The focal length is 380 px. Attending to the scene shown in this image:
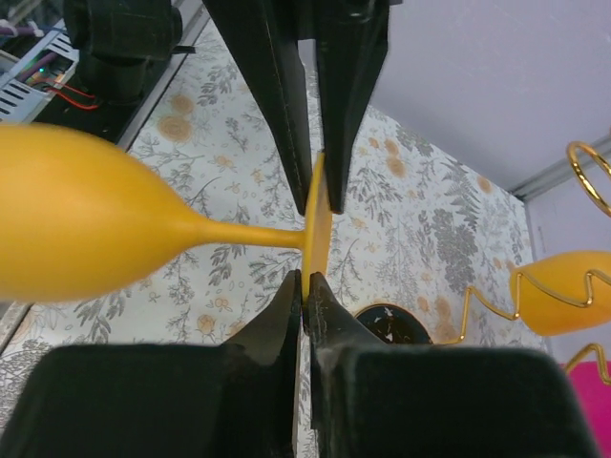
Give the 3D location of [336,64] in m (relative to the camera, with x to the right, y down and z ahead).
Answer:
(0.009, -0.053, 0.116)

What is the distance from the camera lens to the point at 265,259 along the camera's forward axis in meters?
0.430

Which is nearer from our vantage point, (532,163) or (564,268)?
(564,268)

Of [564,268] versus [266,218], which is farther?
[266,218]

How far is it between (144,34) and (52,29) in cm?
18.3

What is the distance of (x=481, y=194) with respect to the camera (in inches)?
28.47

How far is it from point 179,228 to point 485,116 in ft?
2.337

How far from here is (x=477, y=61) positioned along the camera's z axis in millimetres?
623

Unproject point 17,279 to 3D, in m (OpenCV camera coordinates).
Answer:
(-0.111, 0.017, 0.141)

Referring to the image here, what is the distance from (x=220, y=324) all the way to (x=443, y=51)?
1.844ft

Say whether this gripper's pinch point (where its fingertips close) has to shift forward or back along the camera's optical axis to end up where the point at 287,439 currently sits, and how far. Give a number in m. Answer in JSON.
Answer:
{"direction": "back", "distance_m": 0.078}

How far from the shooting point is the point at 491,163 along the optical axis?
0.797 meters

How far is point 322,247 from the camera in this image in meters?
0.159

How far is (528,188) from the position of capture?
0.818 m

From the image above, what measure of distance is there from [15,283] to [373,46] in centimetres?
15.7

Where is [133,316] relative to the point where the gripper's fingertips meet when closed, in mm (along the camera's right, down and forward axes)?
(-159, 57, 189)

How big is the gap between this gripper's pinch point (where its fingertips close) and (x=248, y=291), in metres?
0.265

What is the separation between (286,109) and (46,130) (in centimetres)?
9.7

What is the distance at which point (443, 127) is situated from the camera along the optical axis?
74.4 cm

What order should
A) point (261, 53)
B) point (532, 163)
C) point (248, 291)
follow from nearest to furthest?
point (261, 53) < point (248, 291) < point (532, 163)

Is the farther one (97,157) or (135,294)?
(135,294)

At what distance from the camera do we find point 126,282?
159 mm

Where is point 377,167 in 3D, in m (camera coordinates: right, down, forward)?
(0.110, -0.106, 0.599)

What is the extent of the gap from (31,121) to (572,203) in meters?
0.878

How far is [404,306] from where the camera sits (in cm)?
50.4

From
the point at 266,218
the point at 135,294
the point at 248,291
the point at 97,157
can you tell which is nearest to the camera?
the point at 97,157

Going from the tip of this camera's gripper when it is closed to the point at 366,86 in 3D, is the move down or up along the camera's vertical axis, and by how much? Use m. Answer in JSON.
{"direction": "up", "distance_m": 0.068}
